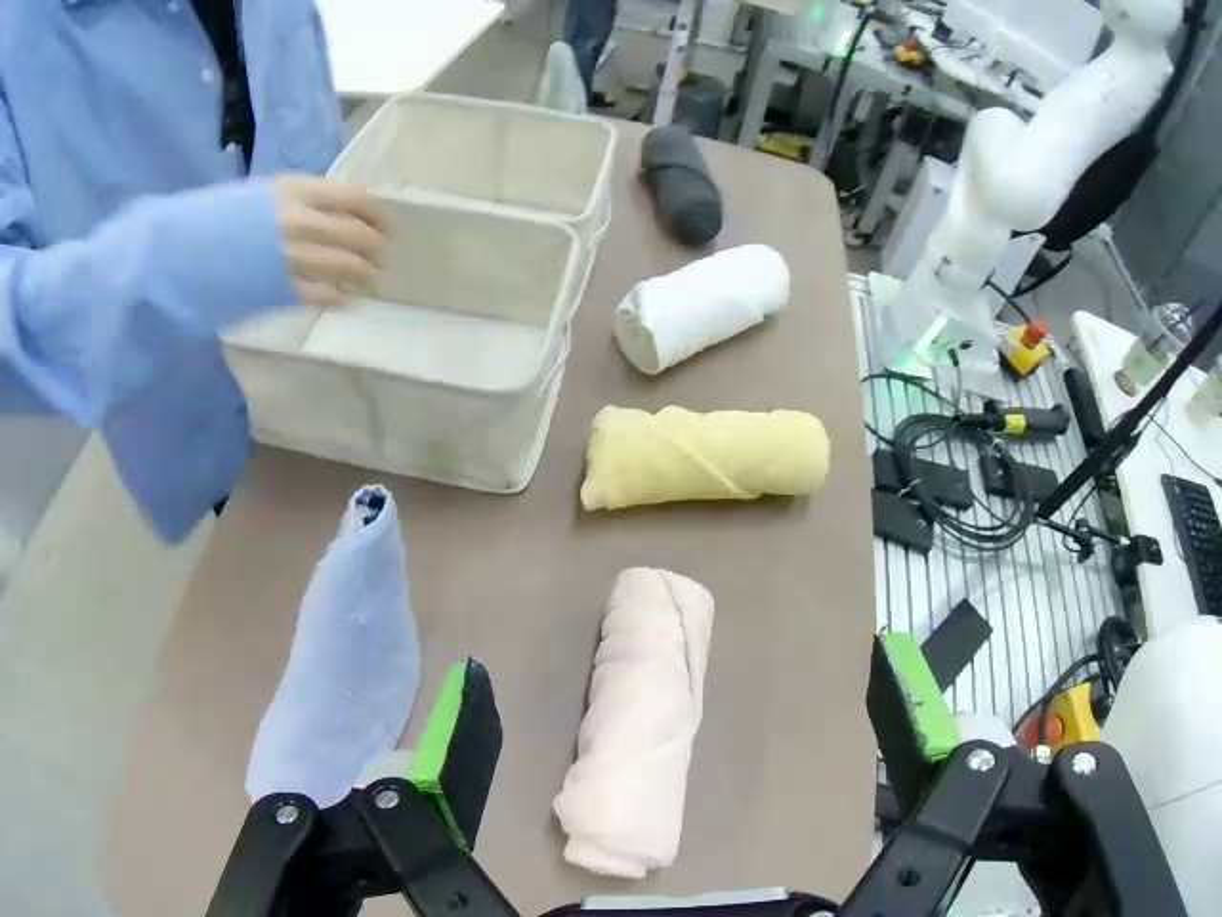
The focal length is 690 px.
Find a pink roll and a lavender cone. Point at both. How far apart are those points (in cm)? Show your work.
Pink roll: pixel (642, 715), depth ≈ 44.4 cm
Lavender cone: pixel (342, 660), depth ≈ 40.2 cm
Offset in the image plane ≈ 19.5 cm
Depth offset = 44.4 − 40.2 = 4.2 cm
Total distance = √(offset in the image plane² + depth offset²) = √(19.5² + 4.2²) = 19.9 cm
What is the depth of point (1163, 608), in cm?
73.5
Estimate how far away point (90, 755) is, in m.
1.083
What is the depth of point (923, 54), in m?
1.958
